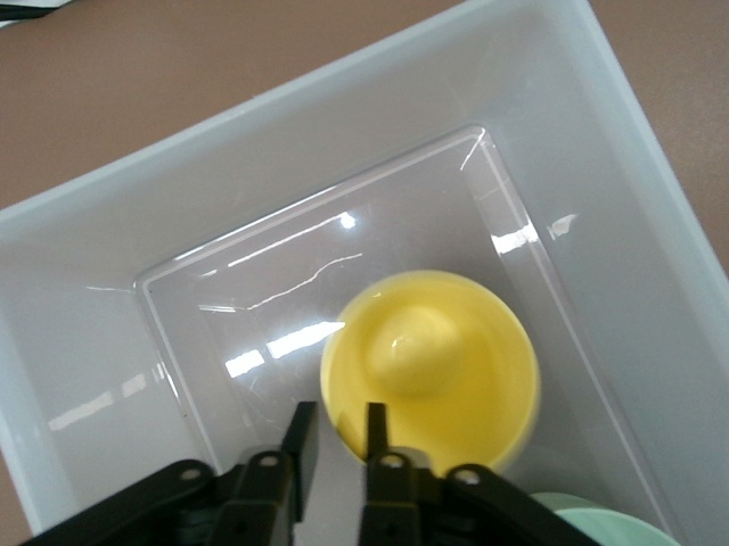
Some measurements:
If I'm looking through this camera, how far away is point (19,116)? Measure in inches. 10.4 in.
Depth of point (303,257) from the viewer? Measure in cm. 25.0 cm.
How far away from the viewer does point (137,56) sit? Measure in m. 0.264 m.
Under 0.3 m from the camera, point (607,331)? Yes.
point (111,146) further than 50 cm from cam No.
